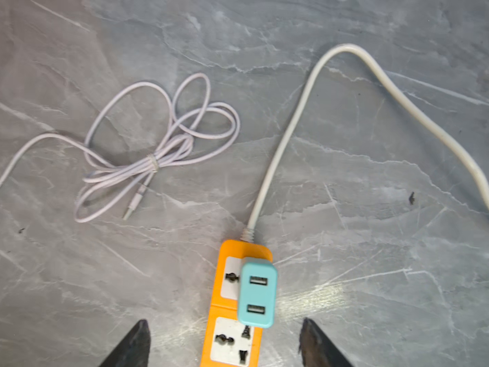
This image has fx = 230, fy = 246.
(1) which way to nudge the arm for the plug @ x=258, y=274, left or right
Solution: right
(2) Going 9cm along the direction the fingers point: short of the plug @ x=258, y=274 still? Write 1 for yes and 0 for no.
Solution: 0
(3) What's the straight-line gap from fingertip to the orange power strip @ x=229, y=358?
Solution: 130mm
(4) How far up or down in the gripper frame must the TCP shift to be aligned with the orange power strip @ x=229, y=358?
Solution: 116mm down
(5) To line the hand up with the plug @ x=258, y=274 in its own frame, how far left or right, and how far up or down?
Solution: 23mm right, then 30mm down
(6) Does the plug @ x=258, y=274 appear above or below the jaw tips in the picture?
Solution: above
